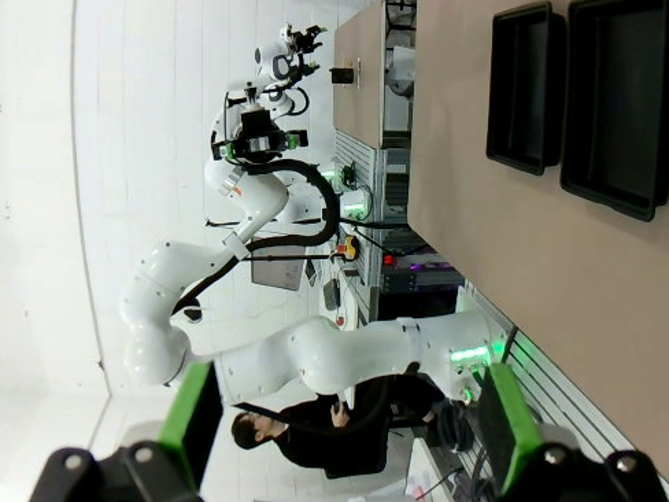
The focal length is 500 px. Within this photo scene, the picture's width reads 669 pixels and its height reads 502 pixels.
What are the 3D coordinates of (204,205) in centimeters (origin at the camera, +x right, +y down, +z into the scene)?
(-94.9, -33.2, 349.2)

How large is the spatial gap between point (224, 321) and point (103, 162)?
1.480 m

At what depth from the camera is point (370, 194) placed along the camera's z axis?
6.541 ft

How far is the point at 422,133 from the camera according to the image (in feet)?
3.076

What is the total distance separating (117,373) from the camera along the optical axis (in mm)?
3765

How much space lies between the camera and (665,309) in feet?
1.123

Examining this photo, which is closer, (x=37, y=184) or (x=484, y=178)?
(x=484, y=178)

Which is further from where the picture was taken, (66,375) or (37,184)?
(66,375)

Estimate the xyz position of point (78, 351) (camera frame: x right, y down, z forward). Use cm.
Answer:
(-211.1, 84.4, 361.9)

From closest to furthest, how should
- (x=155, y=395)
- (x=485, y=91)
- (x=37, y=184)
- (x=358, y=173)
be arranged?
1. (x=485, y=91)
2. (x=358, y=173)
3. (x=37, y=184)
4. (x=155, y=395)

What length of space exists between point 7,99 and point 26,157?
0.474 m

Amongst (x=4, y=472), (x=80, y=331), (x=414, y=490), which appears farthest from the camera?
(x=80, y=331)

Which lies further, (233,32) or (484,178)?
(233,32)

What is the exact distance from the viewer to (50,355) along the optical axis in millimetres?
3577

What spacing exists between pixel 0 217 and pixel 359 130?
9.546 ft

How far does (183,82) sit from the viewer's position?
3212 millimetres

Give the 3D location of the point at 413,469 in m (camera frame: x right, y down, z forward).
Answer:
(0.222, 0.626, 1.294)

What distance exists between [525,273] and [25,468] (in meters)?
3.639

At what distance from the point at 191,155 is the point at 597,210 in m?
3.267

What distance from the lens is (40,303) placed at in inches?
135.46

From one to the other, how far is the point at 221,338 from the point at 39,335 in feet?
5.217

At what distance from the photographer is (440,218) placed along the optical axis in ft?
2.822

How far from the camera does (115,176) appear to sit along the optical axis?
3.313 meters
